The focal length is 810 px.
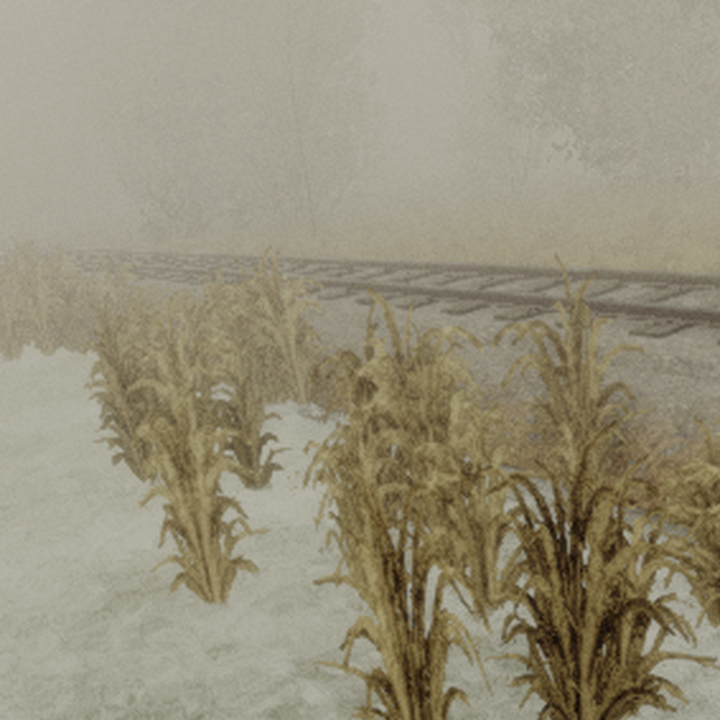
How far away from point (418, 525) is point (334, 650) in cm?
223

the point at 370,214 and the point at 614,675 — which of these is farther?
the point at 370,214

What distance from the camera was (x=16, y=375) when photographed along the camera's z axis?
51.0ft

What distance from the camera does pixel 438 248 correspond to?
19267 millimetres

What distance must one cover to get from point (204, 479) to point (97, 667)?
152 cm

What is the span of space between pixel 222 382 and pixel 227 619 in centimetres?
652

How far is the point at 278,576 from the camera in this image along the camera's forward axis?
6.43 m

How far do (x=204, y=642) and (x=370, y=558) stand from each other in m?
2.95

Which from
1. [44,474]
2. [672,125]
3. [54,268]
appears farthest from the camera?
[672,125]

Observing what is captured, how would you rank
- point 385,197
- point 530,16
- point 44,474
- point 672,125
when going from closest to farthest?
point 44,474, point 672,125, point 530,16, point 385,197

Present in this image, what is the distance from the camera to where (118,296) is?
52.3ft

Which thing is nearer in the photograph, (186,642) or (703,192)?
(186,642)

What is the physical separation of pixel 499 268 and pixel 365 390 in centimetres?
702

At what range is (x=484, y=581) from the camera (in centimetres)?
523

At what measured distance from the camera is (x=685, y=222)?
56.9 ft

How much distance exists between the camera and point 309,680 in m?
5.01

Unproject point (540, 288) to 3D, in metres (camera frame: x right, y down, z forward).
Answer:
(2.50, -0.92, 11.60)

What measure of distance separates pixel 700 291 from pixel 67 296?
38.6ft

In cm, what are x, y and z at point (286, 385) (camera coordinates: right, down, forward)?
(-94, 37, 1022)

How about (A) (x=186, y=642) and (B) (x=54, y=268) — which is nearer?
(A) (x=186, y=642)
